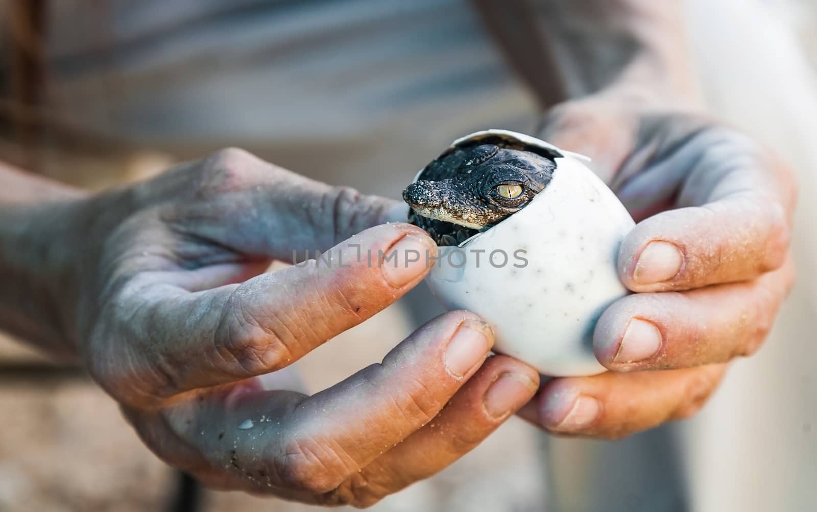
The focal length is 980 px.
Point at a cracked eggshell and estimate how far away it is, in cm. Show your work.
Position in the image: (546, 269)
Opposite edges: (514, 355), (580, 156)
Span in the image = √((580 − 514)² + (355 − 156)²) = 210 px
Actual span ≈ 4.9 cm
Depth = focal length × actual span ÷ span in the image = 980 × 4.9 ÷ 210 = 22.9 cm
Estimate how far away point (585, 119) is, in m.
0.287
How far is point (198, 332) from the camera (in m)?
0.218
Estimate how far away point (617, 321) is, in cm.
22.5
